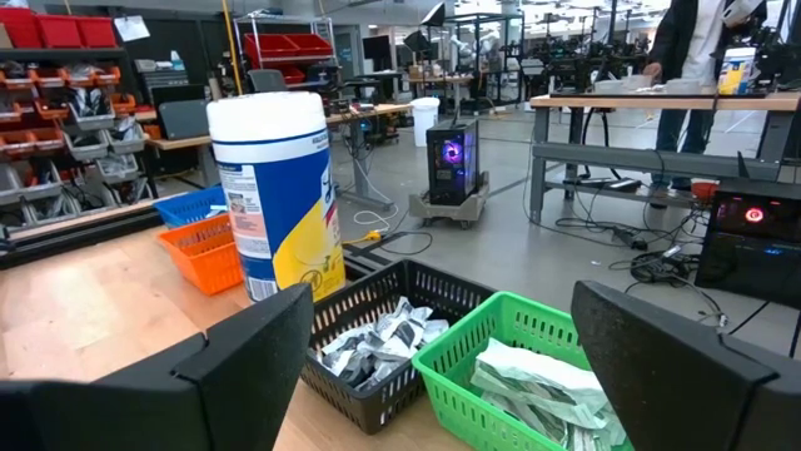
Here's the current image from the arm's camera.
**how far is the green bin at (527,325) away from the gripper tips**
0.231 m

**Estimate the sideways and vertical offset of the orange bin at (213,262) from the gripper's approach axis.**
Left by 0.218 m / down by 0.136 m

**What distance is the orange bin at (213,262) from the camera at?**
0.442 m

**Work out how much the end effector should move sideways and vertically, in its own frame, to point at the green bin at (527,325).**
Right by 0.087 m / down by 0.127 m

